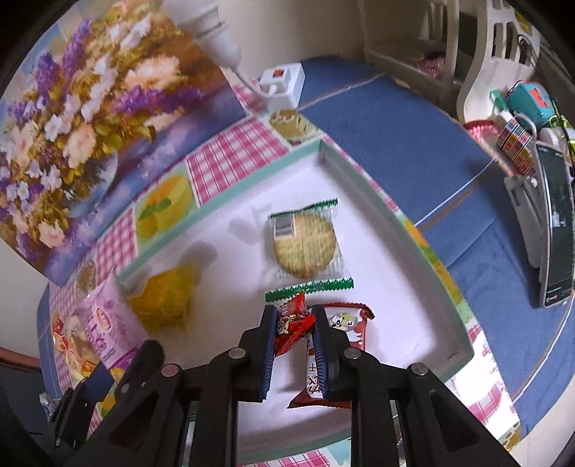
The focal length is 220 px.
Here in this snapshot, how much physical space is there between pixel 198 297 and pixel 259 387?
0.540 feet

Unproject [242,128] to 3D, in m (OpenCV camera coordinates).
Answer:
(-0.072, -0.183, 0.281)

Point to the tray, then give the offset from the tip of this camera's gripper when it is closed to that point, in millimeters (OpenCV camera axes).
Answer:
[398, 263], offset (88, -28, 38)

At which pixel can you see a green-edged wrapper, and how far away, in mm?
[306,244], 170 mm

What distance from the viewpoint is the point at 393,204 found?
0.188m

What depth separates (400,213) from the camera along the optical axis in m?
0.183

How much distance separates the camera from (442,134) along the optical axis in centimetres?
19.9

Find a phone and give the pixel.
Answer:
[555, 229]

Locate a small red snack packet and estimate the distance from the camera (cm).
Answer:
[293,327], 10.6 cm

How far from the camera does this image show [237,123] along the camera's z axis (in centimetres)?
28.9

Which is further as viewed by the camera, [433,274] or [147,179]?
[147,179]

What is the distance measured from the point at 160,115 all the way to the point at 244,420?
38.8 centimetres

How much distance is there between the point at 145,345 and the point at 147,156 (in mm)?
291

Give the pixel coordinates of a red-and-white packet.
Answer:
[349, 323]

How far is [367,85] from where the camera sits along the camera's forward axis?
10.09 inches

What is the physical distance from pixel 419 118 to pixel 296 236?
0.777 ft

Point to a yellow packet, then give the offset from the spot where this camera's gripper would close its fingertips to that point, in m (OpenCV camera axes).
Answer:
[162, 302], offset (-0.116, 0.007, 0.040)

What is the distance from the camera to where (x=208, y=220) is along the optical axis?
220 millimetres

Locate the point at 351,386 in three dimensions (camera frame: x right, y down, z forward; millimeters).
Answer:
(21, 45, 63)

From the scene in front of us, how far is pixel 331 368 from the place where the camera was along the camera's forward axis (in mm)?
70

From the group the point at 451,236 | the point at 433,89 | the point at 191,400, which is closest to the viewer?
the point at 191,400

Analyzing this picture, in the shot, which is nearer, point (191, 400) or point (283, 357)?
point (191, 400)

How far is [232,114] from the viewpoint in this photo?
27.8 cm
